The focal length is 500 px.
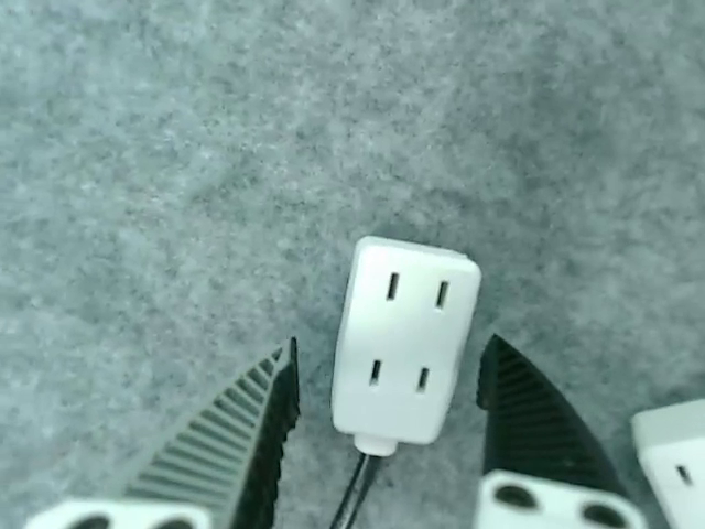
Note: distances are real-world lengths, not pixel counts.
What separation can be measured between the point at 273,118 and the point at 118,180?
43 millimetres

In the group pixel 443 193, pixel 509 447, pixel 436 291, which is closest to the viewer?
pixel 509 447

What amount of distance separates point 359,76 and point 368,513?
0.403 ft

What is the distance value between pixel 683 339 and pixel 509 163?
3.05 inches

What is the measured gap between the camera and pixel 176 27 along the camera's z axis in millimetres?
130

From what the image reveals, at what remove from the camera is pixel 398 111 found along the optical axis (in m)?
0.14

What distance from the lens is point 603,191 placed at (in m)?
0.15

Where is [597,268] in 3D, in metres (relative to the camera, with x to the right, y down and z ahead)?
(0.073, 0.001, 0.148)

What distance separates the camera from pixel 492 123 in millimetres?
142

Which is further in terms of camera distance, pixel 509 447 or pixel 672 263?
pixel 672 263

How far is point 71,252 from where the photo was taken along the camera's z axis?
13.0 cm

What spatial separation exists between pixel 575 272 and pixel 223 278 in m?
0.10

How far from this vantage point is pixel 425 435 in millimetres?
126

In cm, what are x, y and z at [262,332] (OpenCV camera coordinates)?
(-2.4, 1.8, 13.6)

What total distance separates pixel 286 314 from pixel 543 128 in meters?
0.09

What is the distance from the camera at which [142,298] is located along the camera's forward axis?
13.2 centimetres

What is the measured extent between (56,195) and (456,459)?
0.428 feet

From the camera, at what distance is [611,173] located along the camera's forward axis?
0.484 ft

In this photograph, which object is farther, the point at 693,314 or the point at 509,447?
the point at 693,314

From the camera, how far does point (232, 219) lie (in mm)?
134

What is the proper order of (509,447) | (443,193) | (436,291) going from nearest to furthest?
(509,447)
(436,291)
(443,193)

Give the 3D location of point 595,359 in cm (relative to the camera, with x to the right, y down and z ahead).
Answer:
(7.3, 2.8, 14.9)

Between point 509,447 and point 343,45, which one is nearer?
point 509,447
